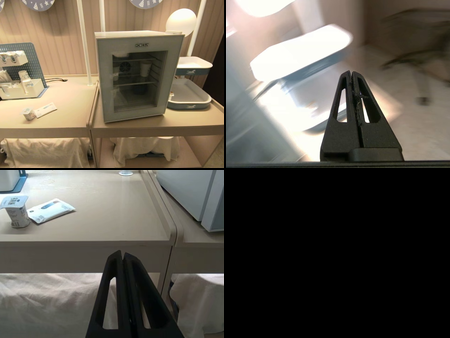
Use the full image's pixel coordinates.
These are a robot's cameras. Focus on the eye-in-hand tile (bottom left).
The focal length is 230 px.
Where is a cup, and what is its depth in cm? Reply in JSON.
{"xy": [15, 211], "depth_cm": 53.9}
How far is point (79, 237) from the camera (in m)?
0.54
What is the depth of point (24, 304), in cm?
83.6
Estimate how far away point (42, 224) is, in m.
0.58
